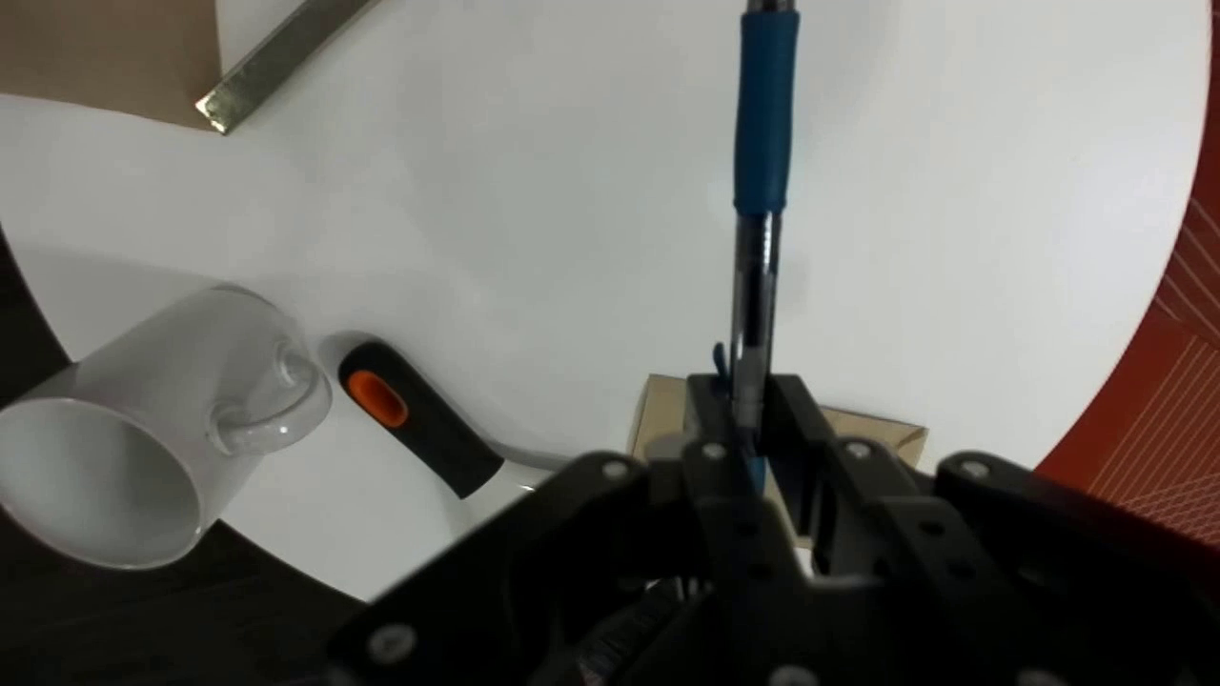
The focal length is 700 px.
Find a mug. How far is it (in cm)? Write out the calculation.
Position in the image: (153, 420)
Edge pixels: (103, 346), (214, 521)
Apparent size = √((214 - 103)² + (521 - 346)²) = 207 px
True size ≈ 9.0 cm
Distance = focal length · true size / apparent size = 700 · 9.0 / 207 = 30.4 cm
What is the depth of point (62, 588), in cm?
159.3
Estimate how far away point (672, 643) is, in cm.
8.6
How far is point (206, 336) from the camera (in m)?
0.330
